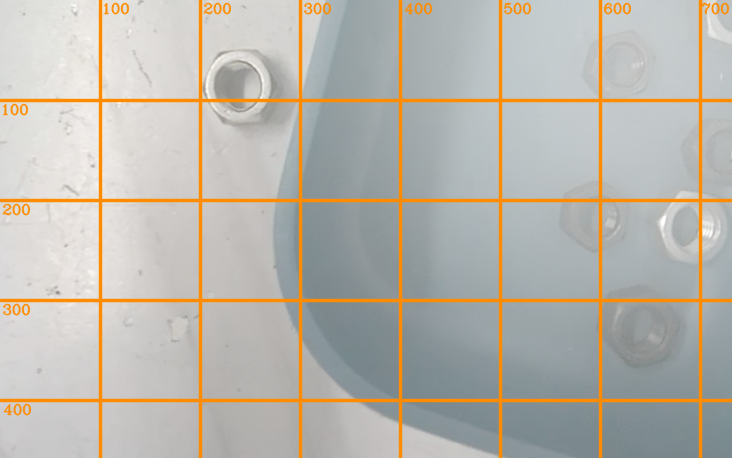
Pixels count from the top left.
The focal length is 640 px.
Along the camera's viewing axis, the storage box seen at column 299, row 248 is 178 millimetres out.
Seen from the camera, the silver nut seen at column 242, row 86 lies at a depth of 232 millimetres.
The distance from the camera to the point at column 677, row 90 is 213 millimetres.
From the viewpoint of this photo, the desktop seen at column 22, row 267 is 246 millimetres away.
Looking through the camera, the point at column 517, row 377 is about 215 millimetres away.
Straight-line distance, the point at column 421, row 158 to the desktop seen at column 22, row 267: 150 millimetres.
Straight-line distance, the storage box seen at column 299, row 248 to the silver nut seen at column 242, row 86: 80 millimetres.
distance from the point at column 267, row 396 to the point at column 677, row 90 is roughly 179 millimetres
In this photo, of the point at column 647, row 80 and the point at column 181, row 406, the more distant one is the point at column 181, row 406.
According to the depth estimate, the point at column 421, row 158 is 226 millimetres from the camera.
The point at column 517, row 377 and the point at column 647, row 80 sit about 104 millimetres from each other.
